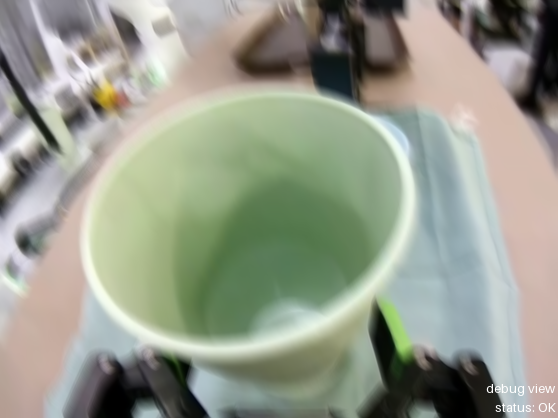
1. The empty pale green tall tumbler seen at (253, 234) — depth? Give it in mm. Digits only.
153
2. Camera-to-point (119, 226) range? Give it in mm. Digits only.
92
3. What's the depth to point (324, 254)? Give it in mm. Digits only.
157
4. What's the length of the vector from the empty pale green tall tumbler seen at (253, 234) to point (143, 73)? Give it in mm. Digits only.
864
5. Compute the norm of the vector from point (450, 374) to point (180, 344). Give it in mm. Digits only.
83
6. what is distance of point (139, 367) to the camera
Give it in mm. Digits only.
90
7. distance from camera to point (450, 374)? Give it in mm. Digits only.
84
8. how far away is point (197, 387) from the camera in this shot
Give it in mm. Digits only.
190
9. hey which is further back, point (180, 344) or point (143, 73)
point (143, 73)
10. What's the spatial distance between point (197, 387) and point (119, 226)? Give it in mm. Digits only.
150
